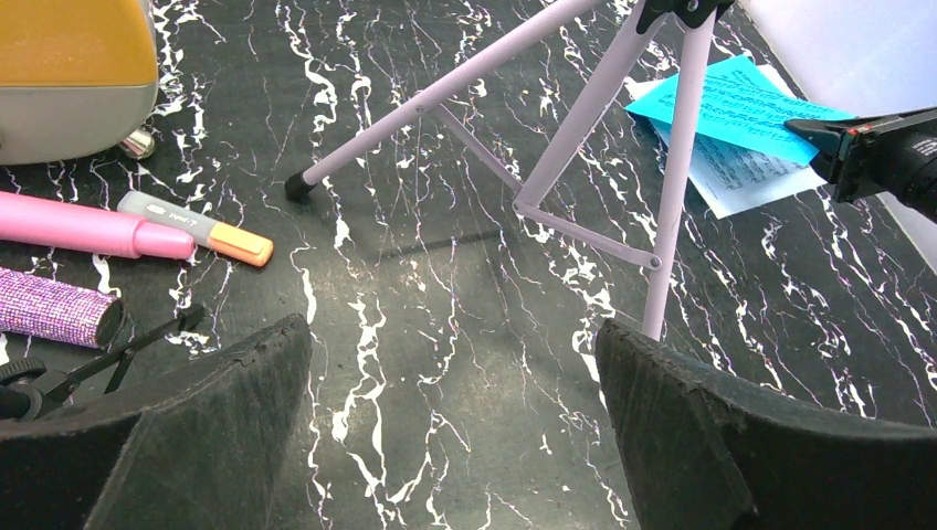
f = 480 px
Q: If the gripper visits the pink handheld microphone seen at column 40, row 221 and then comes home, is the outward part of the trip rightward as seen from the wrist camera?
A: No
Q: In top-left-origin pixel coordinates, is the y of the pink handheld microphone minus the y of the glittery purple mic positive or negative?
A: Negative
